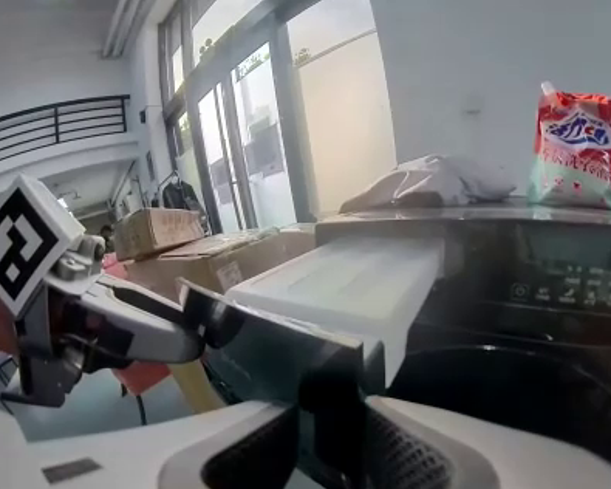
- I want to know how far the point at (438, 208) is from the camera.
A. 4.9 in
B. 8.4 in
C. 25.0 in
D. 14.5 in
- D
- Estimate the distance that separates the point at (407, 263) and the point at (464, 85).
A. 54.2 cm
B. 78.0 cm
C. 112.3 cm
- C
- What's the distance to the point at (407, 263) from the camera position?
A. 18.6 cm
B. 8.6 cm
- A
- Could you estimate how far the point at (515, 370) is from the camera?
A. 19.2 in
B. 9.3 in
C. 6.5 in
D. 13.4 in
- C
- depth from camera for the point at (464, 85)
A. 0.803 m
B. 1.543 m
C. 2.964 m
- A
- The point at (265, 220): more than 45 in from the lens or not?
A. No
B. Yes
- B
